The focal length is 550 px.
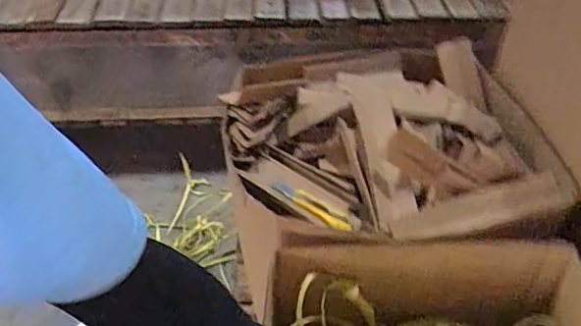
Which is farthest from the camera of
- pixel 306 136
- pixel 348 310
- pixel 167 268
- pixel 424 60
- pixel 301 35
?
pixel 301 35

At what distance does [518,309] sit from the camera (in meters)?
1.04

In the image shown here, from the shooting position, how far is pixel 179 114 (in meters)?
2.02

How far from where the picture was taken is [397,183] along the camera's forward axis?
1147 millimetres

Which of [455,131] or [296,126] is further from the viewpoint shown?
[296,126]

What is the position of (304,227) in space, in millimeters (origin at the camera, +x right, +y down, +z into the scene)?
(27, 121, 1033)

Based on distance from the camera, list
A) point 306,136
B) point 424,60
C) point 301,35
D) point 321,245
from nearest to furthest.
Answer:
1. point 321,245
2. point 306,136
3. point 424,60
4. point 301,35

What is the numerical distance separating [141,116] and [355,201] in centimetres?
124.8

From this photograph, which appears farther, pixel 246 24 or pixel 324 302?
pixel 246 24

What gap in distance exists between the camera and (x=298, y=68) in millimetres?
1386

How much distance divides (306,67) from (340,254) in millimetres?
558

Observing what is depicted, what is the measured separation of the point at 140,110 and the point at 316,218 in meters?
1.26

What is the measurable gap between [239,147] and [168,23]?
3.017 feet

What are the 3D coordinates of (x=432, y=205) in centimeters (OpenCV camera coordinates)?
(28.3, 8.5, 109.5)

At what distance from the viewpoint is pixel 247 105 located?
1.29 meters

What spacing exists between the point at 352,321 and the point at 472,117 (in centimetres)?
64.6

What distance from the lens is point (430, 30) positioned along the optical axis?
1529 millimetres

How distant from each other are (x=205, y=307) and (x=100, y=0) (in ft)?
5.87

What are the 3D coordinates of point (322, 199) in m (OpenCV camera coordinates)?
(0.063, 0.073, 1.091)

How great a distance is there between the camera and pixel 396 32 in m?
1.72

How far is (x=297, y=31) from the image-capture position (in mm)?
1740

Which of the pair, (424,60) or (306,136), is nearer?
(306,136)

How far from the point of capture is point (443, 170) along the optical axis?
1.13 m
